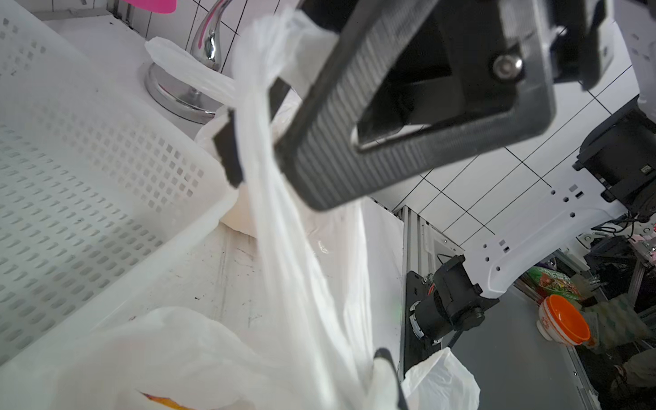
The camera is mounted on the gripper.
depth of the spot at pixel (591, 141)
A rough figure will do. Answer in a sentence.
Judging by eye, the spot at pixel (591, 141) is 32 centimeters from the camera.
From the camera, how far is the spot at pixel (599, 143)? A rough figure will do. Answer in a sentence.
The camera sees the spot at pixel (599, 143) at a depth of 31 centimeters.
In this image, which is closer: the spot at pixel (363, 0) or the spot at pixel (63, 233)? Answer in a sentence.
Looking at the spot at pixel (363, 0) and the spot at pixel (63, 233), the camera sits closer to the spot at pixel (363, 0).
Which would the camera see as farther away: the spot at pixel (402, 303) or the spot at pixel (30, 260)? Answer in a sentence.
Of the spot at pixel (402, 303) and the spot at pixel (30, 260), the one with the larger depth is the spot at pixel (402, 303).
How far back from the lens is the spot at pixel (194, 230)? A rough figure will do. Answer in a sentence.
Relative to the camera, the spot at pixel (194, 230) sits at a depth of 29 centimeters.
